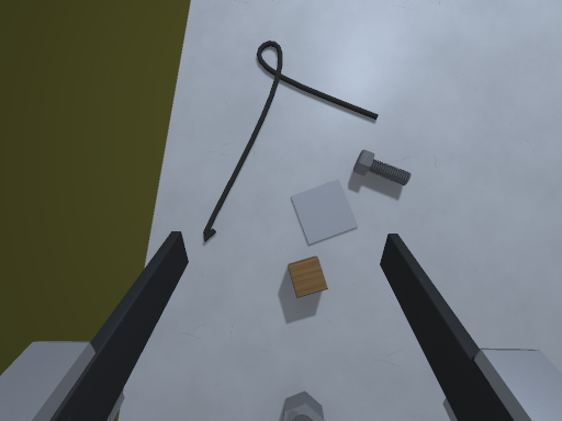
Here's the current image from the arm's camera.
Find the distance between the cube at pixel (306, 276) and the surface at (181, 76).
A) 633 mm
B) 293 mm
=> B
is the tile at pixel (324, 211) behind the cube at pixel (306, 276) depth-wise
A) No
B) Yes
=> B
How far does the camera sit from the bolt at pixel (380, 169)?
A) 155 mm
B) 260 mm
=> B
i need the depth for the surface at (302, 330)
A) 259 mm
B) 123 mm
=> A
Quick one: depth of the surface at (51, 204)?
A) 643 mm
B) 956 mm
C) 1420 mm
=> B
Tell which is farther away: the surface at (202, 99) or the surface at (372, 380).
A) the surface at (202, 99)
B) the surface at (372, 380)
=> A
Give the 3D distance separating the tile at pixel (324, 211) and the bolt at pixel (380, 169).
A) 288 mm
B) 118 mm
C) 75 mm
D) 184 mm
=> C
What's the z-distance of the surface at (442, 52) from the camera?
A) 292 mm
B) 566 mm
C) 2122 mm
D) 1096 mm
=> A
